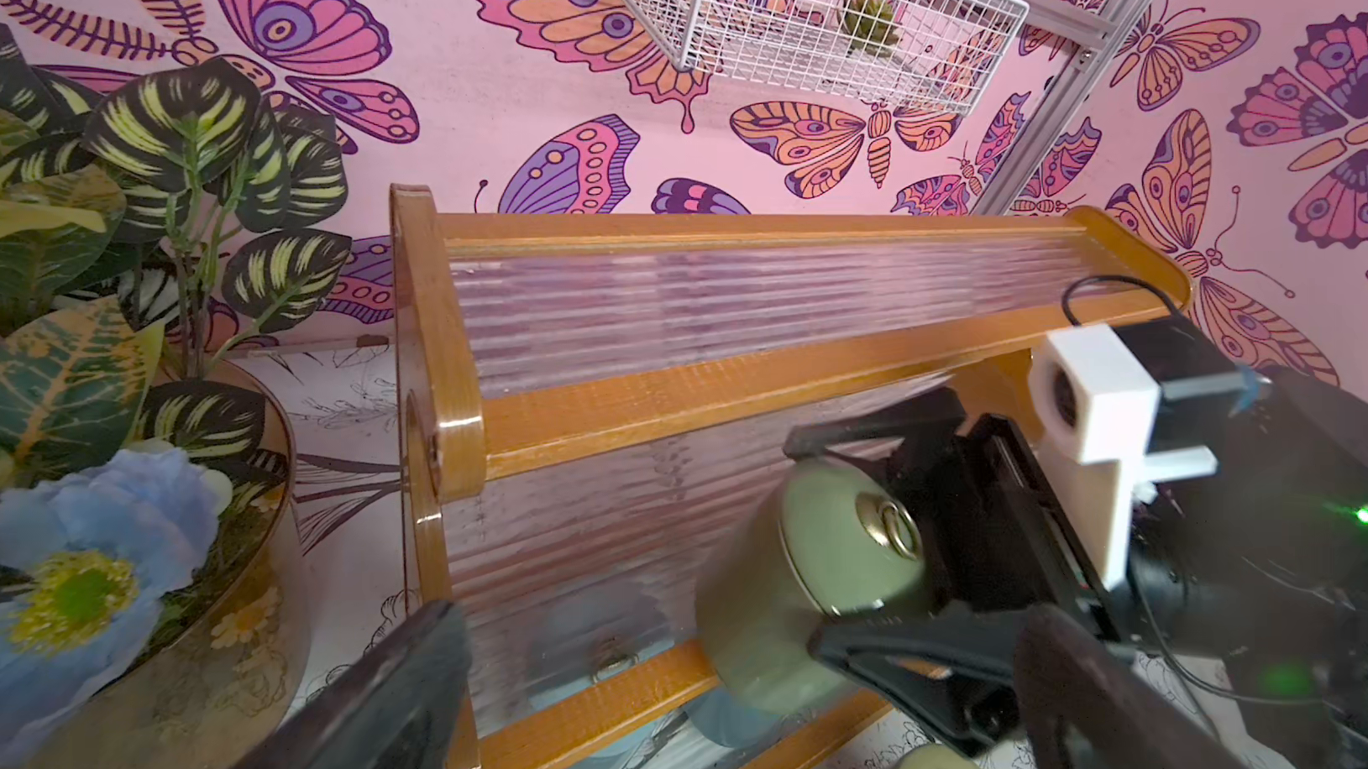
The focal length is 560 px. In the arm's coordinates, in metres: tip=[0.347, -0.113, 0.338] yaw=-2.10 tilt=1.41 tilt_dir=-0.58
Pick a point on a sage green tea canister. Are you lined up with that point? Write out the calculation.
Sage green tea canister: pixel (824, 553)
Spot straight below the gripper: (682, 732)
Error right in the image ≈ 0.058 m
Error up in the image ≈ 0.073 m
Image right, in the arm's axes = (cos(yaw), sin(yaw)) = (cos(-2.10), sin(-2.10)) = (-0.505, -0.863)
Image up, in the arm's axes = (-sin(yaw), cos(yaw)) = (0.863, -0.505)
Move = error right × image right + error up × image up = 0.058 × (-0.505, -0.863) + 0.073 × (0.863, -0.505) = (0.034, -0.087) m
New position = tip + move = (0.347, -0.113) + (0.034, -0.087) = (0.381, -0.200) m
Distance to move = √(0.034² + (-0.087)²) = 0.093 m
Lined up (within 0.02 m)? 0.093 ≥ 0.02, so no
